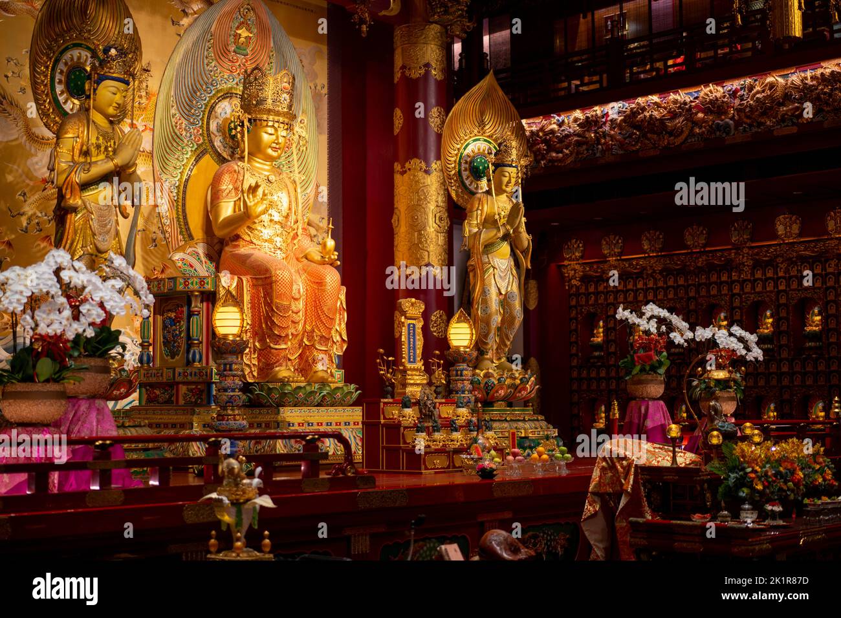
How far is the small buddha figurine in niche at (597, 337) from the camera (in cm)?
1072.7
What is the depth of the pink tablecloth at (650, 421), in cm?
656.6
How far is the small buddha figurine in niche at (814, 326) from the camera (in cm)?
937.5
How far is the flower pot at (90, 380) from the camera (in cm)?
448.4
